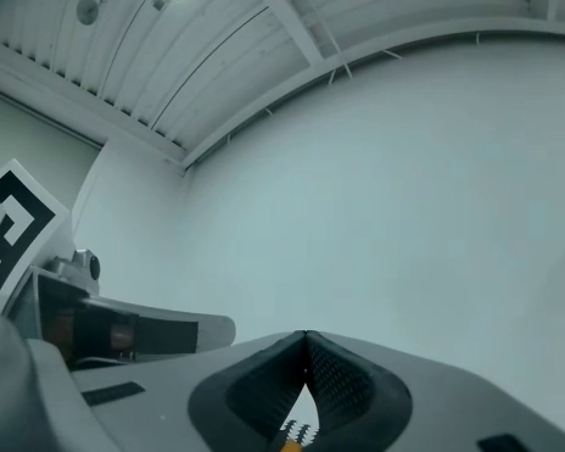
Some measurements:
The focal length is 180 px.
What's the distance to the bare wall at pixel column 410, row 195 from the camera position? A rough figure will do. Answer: 585mm
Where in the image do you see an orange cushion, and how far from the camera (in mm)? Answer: can't see any orange cushion
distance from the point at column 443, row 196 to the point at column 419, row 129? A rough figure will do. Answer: 368mm
